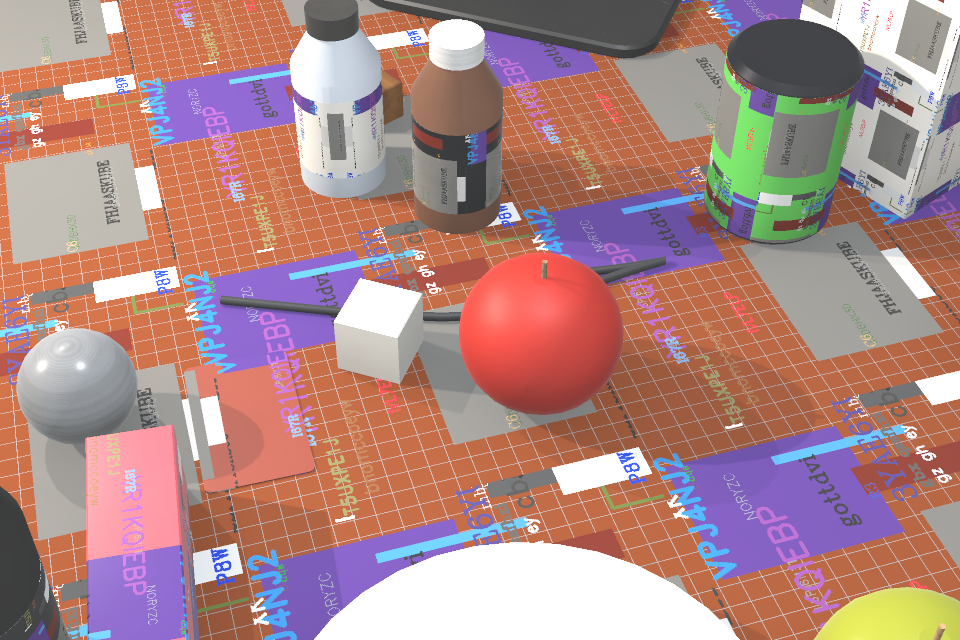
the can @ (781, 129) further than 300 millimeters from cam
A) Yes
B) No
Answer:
A
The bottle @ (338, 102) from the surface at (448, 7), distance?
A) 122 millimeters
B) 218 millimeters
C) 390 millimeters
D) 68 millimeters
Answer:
B
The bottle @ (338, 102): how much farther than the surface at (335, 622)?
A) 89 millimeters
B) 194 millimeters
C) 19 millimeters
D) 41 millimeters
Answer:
B
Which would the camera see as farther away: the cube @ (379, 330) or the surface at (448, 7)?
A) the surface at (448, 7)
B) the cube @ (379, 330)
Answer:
A
